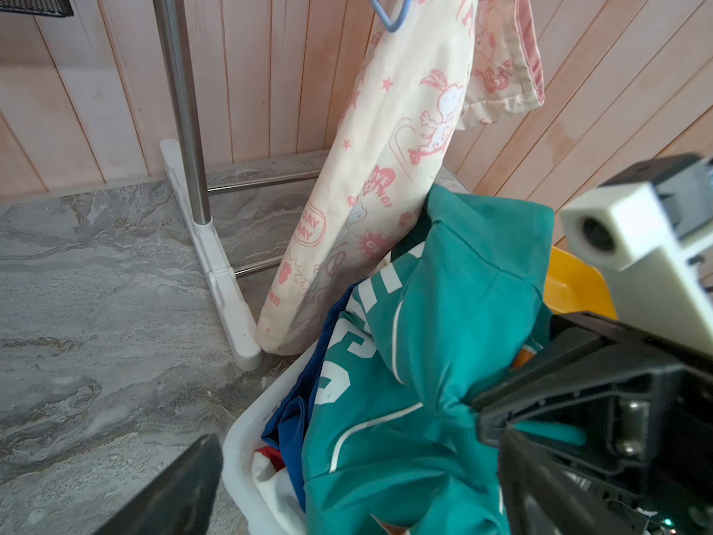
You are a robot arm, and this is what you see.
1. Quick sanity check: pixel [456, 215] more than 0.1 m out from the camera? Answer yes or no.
Yes
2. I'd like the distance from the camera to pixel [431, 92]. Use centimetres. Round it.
About 19 cm
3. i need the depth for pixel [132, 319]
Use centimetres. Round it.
About 37 cm
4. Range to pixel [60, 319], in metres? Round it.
About 0.35 m
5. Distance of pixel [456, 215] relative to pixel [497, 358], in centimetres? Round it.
About 9 cm
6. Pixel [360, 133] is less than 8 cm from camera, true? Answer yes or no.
No
